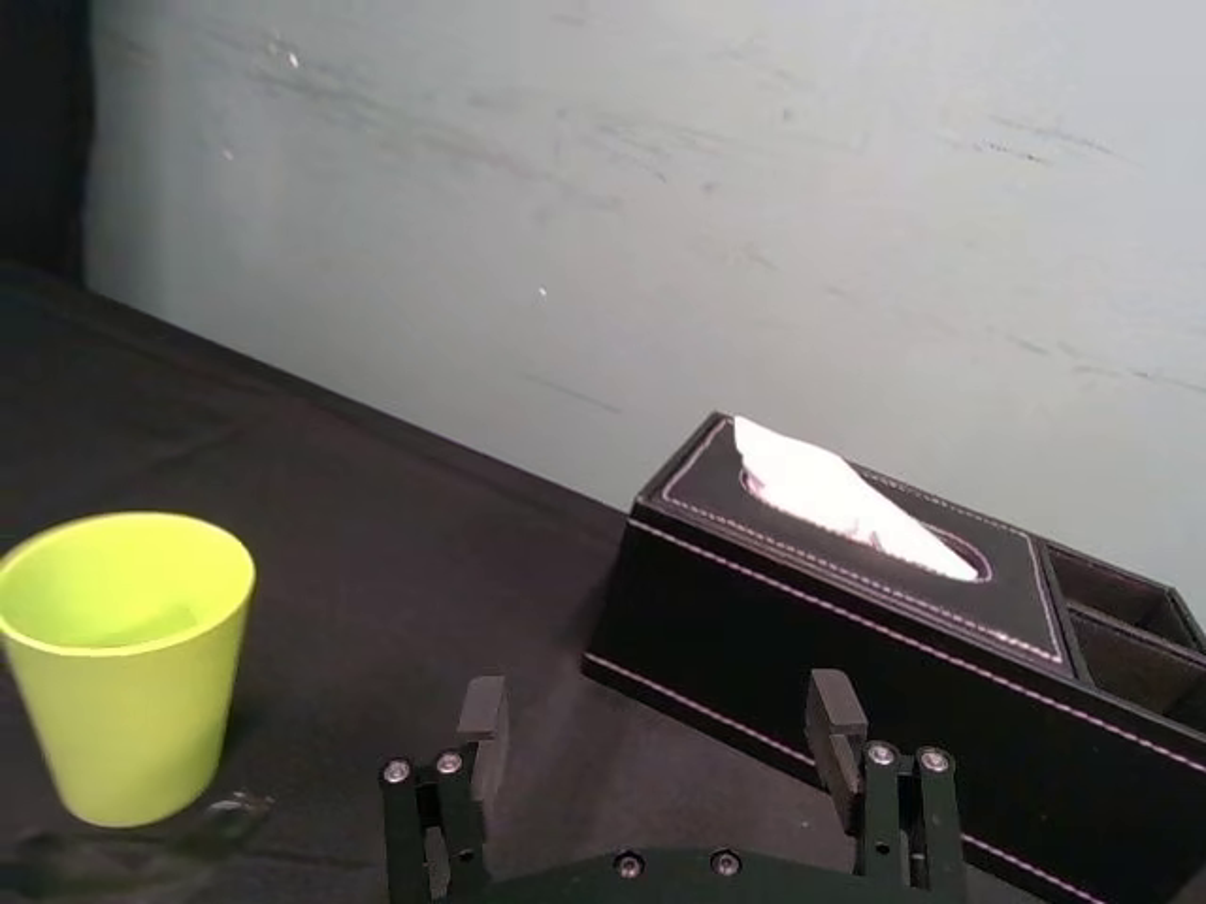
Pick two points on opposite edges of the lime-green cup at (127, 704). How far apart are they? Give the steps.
Actual size ≈ 9.6 cm
Opposite edges: (127, 513), (127, 825)
Size in the image = 825 − 513 = 312 px
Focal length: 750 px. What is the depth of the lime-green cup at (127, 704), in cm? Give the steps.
Distance from the camera = focal length × actual size / size in the image = 750 × 9.6 / 312 = 23.1 cm
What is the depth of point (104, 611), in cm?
23.5
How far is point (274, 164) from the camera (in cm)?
78.4
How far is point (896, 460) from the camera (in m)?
0.652
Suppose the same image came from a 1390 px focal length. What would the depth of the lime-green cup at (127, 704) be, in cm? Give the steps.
Distance from the camera = focal length × actual size / size in the image = 1390 × 9.6 / 312 = 42.8 cm
